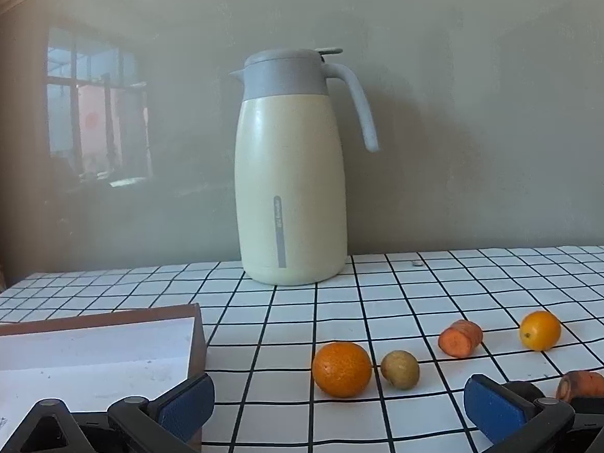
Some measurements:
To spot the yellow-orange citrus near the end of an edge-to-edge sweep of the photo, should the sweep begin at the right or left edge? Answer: left
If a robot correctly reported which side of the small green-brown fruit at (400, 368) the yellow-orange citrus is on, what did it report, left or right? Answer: right
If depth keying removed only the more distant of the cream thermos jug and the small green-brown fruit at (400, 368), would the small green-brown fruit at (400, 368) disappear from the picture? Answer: no
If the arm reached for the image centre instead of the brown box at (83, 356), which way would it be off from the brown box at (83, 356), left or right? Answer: right
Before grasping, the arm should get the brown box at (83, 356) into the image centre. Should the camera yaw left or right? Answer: left
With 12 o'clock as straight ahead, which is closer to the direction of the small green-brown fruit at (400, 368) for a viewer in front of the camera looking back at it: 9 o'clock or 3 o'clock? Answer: 9 o'clock
